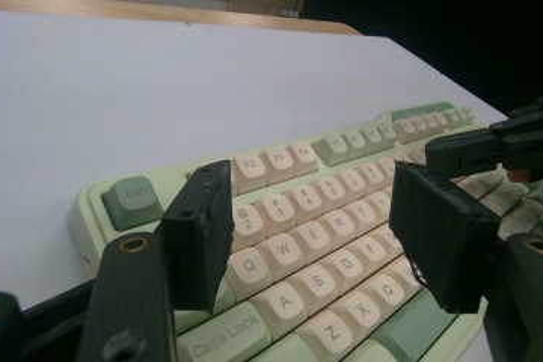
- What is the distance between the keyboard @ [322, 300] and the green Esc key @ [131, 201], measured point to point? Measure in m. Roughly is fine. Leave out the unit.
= 0.08
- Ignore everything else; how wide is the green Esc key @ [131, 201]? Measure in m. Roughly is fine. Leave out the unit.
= 0.02
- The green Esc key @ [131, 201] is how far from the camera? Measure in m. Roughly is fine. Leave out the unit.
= 0.13
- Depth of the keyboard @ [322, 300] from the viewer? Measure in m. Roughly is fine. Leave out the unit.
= 0.13
